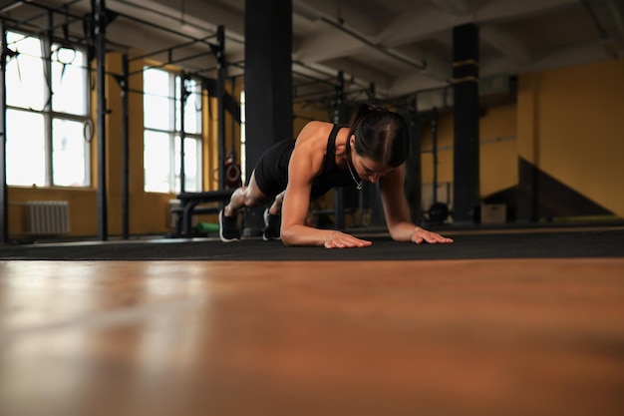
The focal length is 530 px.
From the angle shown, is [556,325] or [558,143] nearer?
[556,325]

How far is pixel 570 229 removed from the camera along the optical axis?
2.72 metres

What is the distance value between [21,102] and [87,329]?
6393mm

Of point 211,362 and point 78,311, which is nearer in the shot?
point 211,362

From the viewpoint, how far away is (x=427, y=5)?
6277 millimetres

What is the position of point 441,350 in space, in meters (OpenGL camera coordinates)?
(0.08, -0.09, -0.33)

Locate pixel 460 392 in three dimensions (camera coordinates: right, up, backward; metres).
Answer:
(0.07, -0.09, -0.25)

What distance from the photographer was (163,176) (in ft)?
24.8

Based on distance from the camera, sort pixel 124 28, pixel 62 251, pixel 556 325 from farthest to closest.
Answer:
pixel 124 28 → pixel 62 251 → pixel 556 325

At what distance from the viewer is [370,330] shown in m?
0.40

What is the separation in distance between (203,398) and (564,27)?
26.5 feet

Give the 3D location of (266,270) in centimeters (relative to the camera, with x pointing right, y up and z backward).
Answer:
(-8, -11, -95)

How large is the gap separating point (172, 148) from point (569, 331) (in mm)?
7641

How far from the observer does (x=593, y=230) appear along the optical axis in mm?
2410

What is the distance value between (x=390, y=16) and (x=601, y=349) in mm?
6843

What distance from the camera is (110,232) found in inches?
261

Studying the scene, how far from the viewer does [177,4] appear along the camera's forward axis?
5.81m

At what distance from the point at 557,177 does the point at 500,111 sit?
192 centimetres

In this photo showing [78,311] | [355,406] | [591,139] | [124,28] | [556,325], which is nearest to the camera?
[355,406]

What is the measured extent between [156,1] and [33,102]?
6.17 ft

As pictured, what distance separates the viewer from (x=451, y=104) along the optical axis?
9039 millimetres

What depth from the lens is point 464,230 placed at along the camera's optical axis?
128 inches

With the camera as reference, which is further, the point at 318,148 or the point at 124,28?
the point at 124,28
